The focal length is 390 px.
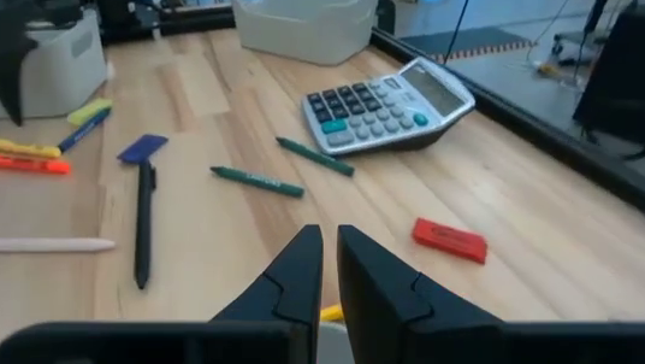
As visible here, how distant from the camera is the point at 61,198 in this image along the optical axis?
30.5 cm

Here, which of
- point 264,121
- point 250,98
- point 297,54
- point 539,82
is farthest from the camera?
point 539,82

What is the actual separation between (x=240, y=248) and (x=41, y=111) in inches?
12.15

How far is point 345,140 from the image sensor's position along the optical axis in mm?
354

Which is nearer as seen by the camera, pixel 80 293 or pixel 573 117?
pixel 80 293

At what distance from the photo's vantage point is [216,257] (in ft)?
0.86

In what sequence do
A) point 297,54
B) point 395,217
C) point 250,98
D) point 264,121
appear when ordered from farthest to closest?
1. point 297,54
2. point 250,98
3. point 264,121
4. point 395,217

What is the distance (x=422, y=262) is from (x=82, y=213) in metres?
0.26

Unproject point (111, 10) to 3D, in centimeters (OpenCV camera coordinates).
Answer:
(-33.4, -27.1, 58.5)

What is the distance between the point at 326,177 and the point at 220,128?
13.7cm

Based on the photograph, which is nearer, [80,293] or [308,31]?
[80,293]

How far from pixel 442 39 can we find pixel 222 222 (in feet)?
11.24

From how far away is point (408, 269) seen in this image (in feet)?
0.26

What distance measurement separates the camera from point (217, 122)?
409 mm

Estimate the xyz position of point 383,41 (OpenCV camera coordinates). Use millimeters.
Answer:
(90, -209, 582)

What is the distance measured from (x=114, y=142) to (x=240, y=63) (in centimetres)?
23.2

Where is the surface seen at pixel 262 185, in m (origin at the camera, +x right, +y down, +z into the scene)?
(-0.050, 0.003, 0.321)

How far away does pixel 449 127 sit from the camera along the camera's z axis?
1.205ft

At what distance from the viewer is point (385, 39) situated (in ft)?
1.90

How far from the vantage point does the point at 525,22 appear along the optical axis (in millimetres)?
3869

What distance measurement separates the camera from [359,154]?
365 millimetres

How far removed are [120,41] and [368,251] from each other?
2.192ft

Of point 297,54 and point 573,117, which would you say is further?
point 573,117
